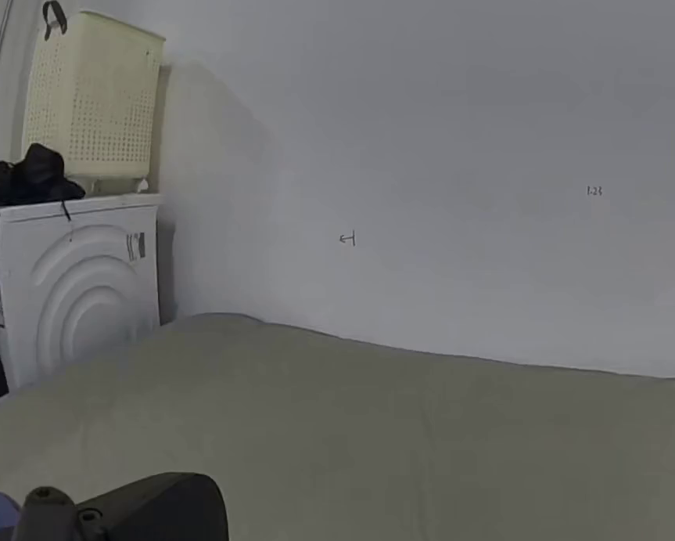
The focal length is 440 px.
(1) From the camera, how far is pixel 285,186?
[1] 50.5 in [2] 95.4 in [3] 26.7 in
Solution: 1
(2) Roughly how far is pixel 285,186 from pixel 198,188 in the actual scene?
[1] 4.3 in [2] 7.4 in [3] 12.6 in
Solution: 3
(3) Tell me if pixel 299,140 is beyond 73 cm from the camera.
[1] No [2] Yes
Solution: 2
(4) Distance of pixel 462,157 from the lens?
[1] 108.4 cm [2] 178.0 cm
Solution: 1
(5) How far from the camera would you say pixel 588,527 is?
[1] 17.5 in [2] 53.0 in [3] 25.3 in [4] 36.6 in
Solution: 1
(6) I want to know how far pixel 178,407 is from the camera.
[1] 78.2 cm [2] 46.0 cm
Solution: 1
